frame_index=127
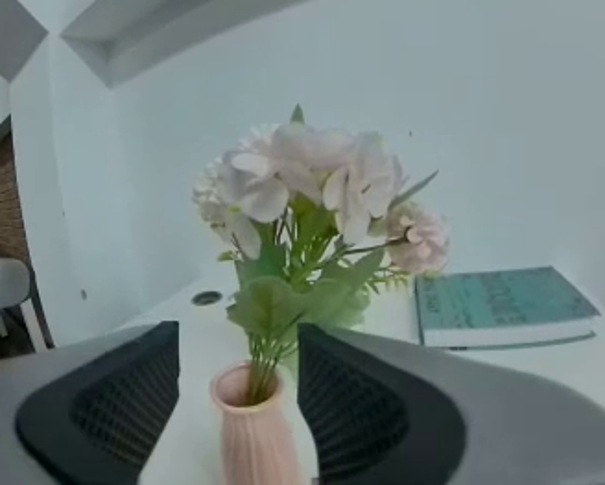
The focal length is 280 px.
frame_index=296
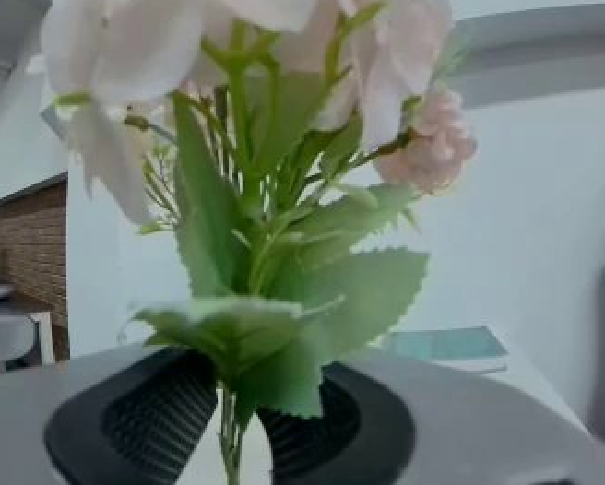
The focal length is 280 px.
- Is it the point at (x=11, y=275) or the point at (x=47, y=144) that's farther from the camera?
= point at (x=11, y=275)
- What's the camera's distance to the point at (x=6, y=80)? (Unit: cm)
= 145.5
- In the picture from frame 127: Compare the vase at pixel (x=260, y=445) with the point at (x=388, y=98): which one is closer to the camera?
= vase at pixel (x=260, y=445)
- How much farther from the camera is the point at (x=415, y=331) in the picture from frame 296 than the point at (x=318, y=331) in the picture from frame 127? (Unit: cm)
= 60.3
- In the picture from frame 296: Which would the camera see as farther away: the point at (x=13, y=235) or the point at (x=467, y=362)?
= point at (x=13, y=235)
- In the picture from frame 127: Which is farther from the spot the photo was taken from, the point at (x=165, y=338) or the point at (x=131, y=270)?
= point at (x=131, y=270)
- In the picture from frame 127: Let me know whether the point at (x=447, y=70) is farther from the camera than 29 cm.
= yes
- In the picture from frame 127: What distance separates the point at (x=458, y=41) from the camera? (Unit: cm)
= 37.1
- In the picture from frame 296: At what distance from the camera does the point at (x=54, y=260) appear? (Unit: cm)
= 123.6
